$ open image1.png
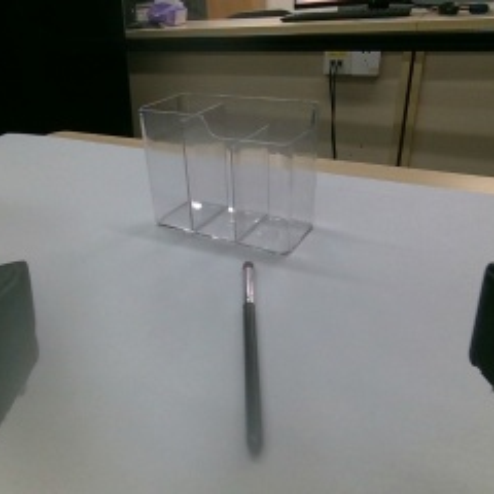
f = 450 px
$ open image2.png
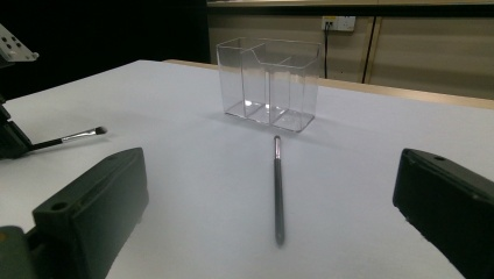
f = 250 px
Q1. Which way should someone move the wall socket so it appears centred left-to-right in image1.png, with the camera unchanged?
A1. left

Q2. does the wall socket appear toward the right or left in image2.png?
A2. right

